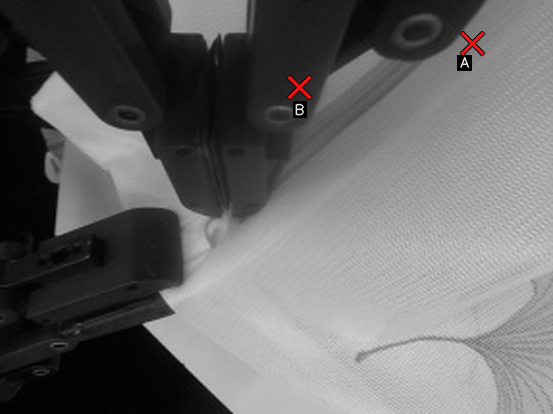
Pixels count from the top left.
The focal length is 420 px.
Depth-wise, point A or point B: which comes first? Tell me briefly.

Looking at point A and point B, the camera sits closer to point B.

